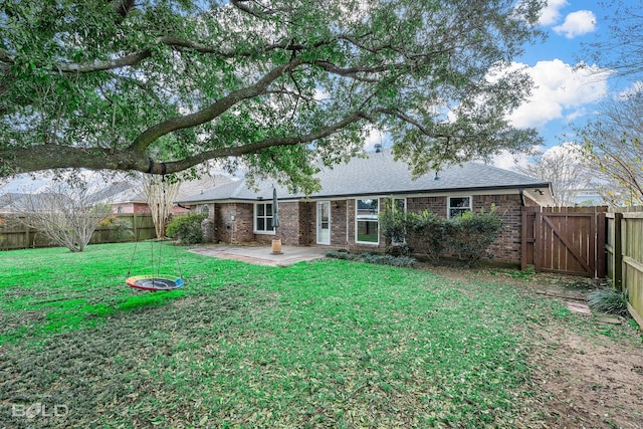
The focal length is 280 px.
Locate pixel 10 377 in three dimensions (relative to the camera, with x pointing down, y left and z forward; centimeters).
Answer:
(179, 341, 310)

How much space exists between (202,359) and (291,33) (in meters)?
5.48

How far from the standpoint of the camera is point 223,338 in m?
4.15

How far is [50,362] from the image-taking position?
3.42 m

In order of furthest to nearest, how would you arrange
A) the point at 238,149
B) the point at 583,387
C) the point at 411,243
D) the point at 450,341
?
the point at 411,243 → the point at 238,149 → the point at 450,341 → the point at 583,387

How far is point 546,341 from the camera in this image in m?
4.18

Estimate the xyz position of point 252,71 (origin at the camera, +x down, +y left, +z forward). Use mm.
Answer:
(-3569, 1722, 7074)

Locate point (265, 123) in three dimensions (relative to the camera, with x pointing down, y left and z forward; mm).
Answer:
(-2363, 1441, 7309)

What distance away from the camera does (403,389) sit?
9.54 feet

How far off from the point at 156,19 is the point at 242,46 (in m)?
1.36

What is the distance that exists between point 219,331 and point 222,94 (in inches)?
193

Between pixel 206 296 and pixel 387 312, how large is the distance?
385 centimetres

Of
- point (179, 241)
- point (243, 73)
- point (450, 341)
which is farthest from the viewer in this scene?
point (179, 241)

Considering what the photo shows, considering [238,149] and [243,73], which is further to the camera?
[243,73]

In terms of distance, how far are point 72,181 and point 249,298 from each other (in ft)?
14.9

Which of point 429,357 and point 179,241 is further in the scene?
point 179,241

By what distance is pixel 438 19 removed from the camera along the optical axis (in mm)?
5641

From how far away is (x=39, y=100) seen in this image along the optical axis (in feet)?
11.4

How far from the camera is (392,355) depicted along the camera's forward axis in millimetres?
3605

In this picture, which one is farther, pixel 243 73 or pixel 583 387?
pixel 243 73

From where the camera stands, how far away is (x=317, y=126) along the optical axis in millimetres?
7125

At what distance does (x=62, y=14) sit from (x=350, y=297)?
6.13 m

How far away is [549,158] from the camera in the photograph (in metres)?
20.6
